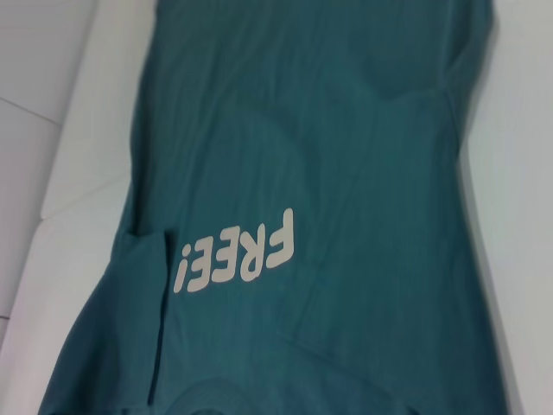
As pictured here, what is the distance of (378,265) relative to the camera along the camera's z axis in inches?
13.88

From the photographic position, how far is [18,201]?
98.2 centimetres

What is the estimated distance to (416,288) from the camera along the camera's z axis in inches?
12.80

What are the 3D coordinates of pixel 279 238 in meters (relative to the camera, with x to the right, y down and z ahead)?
(-0.002, 0.025, 0.440)

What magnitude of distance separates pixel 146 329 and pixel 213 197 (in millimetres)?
156

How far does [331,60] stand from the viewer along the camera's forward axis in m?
0.47

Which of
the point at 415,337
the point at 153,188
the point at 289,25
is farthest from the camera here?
the point at 153,188

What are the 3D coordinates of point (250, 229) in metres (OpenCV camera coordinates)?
(-0.029, 0.019, 0.477)

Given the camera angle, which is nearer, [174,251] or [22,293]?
[174,251]

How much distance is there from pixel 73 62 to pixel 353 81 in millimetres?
870

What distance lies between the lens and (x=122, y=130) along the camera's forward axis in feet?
2.67

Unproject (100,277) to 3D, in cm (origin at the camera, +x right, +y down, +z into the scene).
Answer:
(-23.7, 8.9, 68.9)

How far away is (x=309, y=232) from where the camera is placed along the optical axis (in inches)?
16.32

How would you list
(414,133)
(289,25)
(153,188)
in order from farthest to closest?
(153,188) > (289,25) > (414,133)

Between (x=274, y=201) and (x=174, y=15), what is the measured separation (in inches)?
18.61

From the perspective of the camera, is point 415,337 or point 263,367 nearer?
point 415,337

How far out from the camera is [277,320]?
40.8 centimetres

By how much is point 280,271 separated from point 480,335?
17.6cm

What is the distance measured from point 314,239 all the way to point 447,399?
15.8 centimetres

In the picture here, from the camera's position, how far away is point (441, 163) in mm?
342

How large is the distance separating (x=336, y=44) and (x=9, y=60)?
80.6cm

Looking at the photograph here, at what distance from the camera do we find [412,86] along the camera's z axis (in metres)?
0.38
